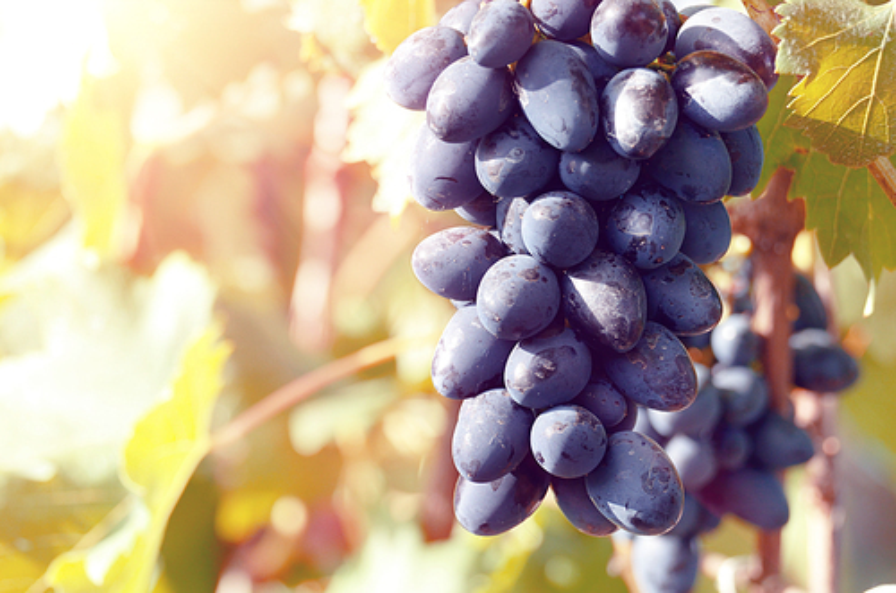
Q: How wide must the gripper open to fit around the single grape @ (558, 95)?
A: 0.016 m
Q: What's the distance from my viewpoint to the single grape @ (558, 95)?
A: 0.175 m
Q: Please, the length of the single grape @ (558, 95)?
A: 0.024 m
